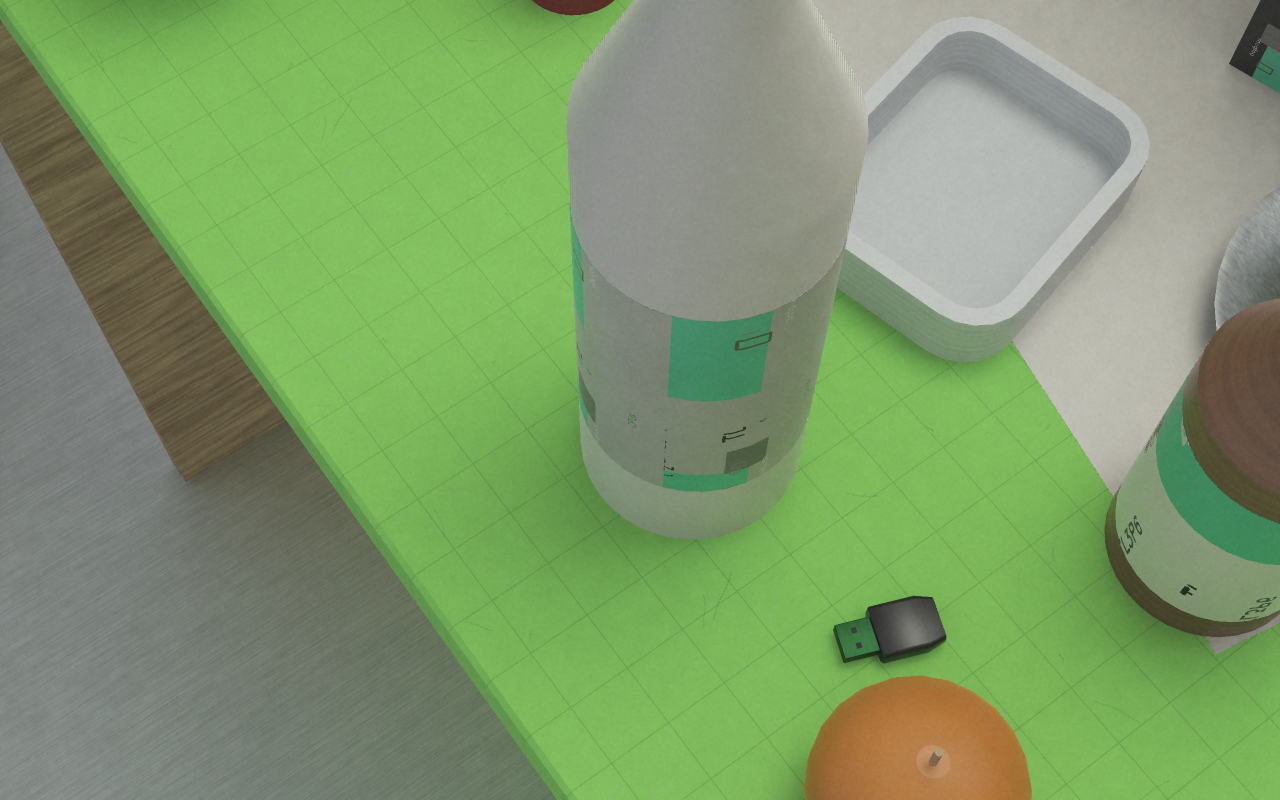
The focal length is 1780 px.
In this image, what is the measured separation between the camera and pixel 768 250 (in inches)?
17.14

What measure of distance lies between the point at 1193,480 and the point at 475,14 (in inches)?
13.21

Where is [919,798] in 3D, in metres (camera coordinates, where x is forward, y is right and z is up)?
(0.498, 0.078, -0.111)

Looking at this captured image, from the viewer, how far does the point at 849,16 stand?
69.6cm

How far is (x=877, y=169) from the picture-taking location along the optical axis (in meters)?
0.66

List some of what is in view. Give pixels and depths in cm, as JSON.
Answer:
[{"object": "plug", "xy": [892, 631], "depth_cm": 57.5}]

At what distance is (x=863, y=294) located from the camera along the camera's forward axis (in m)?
0.63

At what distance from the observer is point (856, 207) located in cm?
65.3

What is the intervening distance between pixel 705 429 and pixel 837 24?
0.786 feet

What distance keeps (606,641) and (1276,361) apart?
226 millimetres

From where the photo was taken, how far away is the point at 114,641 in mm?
1327

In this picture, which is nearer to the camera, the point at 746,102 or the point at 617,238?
the point at 746,102

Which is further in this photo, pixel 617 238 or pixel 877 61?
pixel 877 61

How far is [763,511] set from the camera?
597 millimetres

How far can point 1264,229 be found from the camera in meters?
0.64

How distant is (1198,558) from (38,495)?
1.05m

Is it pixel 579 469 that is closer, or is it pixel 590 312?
pixel 590 312

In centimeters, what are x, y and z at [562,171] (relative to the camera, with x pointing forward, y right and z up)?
(66.3, -2.9, 8.5)
